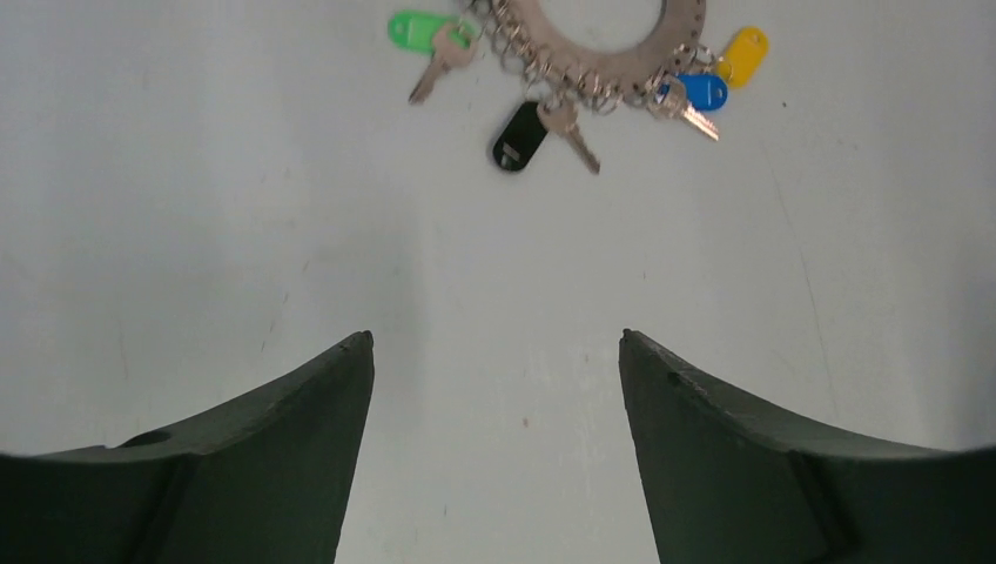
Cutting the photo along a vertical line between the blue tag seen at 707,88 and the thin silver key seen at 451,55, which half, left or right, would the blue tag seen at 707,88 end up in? right
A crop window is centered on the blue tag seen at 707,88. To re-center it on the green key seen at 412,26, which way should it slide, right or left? left
